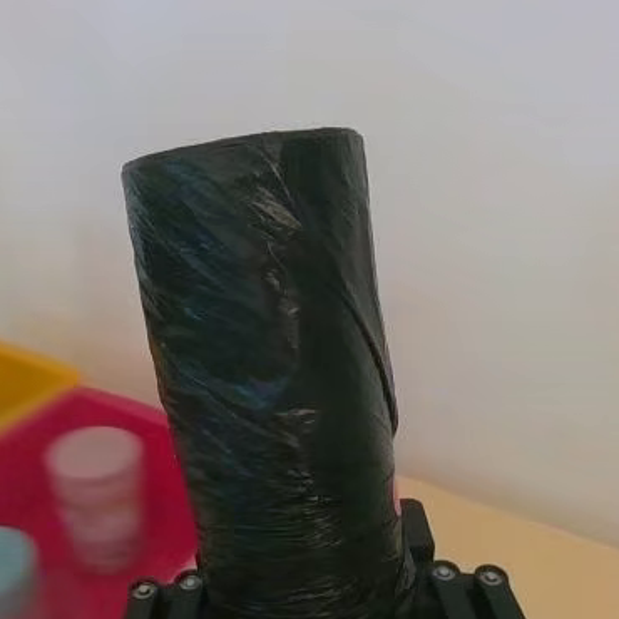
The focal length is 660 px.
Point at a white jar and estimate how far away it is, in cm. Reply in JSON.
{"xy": [96, 462], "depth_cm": 36.8}
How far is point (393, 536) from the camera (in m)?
0.14
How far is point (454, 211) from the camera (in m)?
0.34
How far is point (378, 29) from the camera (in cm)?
31.6
